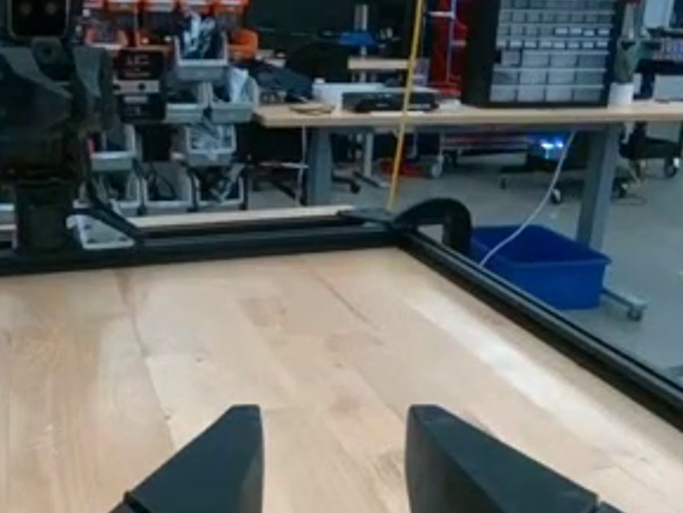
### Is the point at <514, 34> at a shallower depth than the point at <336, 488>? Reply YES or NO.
NO

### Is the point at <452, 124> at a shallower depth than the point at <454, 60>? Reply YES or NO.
YES

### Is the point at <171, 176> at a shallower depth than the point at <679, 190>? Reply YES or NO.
YES

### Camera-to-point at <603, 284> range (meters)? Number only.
2.96

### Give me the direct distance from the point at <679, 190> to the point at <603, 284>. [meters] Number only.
2.36

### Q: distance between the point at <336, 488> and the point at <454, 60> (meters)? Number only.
2.81

